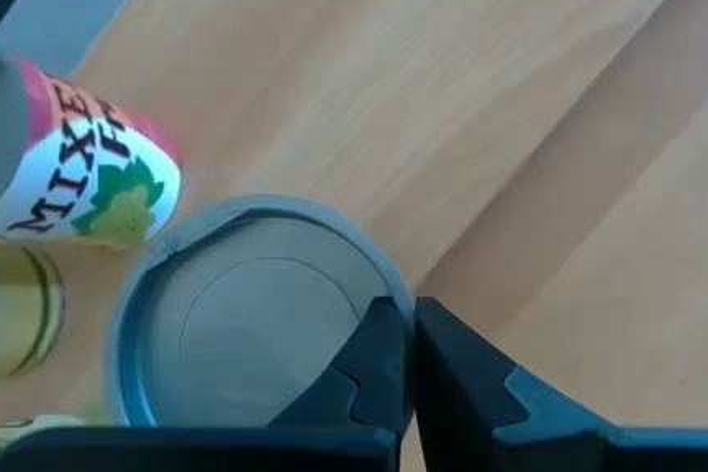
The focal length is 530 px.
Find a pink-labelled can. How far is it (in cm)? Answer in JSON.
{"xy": [17, 161], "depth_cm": 16.4}
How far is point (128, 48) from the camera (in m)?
0.259
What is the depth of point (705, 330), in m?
0.222
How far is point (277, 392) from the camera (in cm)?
11.2
